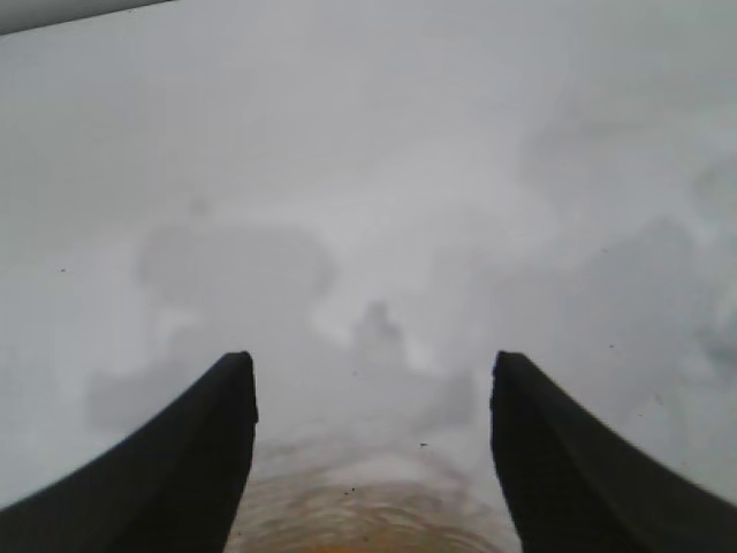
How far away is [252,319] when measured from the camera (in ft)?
0.95

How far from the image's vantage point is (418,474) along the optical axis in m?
0.29

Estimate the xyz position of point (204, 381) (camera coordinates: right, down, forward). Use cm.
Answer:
(-3.0, 2.1, 10.4)

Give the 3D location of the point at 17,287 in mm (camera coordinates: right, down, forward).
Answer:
(-170, 12, 285)

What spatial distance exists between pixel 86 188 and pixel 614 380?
27.5cm

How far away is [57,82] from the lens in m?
0.30

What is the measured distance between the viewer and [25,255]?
287 mm

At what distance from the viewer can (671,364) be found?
29.6 cm

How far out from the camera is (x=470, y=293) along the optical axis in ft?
0.98

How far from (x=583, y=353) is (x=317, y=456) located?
0.14 meters

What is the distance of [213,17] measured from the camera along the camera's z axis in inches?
12.39

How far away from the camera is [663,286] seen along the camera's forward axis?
304 mm

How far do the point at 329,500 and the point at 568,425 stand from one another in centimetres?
21.6

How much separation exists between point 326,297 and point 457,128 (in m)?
0.11

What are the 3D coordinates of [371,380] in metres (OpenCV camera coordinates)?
(-0.002, 0.058, 0.291)

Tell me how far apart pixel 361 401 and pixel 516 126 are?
6.41 inches

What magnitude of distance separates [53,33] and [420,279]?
0.738 feet

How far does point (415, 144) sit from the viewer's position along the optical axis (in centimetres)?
30.8
